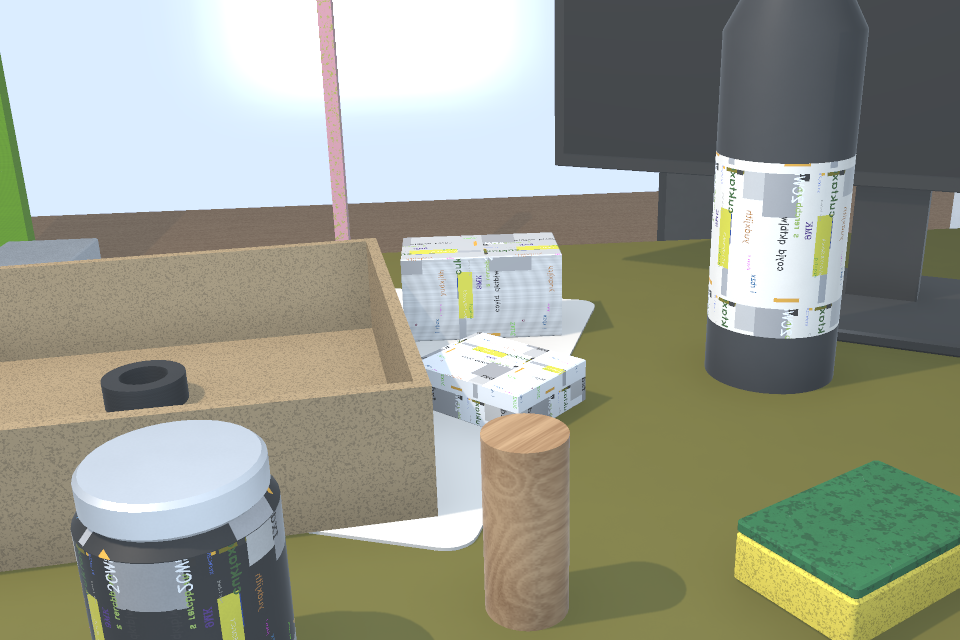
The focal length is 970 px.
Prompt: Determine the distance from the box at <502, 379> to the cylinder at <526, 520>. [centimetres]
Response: Approximately 20.7 centimeters.

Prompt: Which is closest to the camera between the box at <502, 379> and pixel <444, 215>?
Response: I'd say the box at <502, 379>.

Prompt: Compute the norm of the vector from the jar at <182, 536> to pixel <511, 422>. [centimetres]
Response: They're about 14.9 centimeters apart.

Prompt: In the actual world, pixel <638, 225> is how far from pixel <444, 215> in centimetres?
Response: My estimate is 96.1 centimeters.

